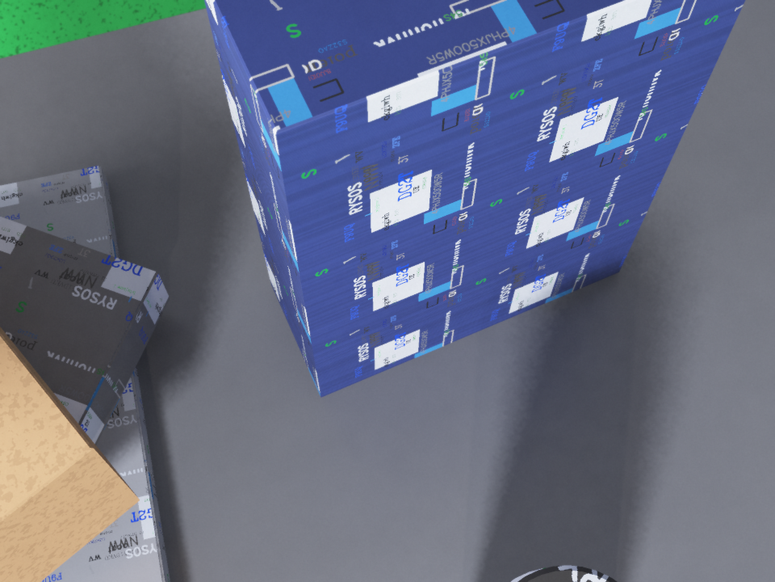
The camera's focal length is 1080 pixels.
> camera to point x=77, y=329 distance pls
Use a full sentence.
From the look of it, point x=77, y=329 is 18.5 inches from the camera.
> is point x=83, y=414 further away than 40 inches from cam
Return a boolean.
false
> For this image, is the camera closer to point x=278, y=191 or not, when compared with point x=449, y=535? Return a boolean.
true
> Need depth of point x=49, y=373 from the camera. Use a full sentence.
The distance between the camera and point x=49, y=373 comes out to 18.2 inches.
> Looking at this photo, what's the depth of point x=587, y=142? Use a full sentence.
The depth of point x=587, y=142 is 15.2 inches.
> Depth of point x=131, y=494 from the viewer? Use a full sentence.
The camera is separated from point x=131, y=494 by 16.8 inches.
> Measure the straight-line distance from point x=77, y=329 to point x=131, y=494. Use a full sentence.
The vector from point x=77, y=329 to point x=131, y=494 has a length of 3.3 inches.
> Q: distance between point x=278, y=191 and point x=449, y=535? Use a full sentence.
Measured in 3D, the distance from point x=278, y=191 to point x=449, y=535 is 8.1 inches.
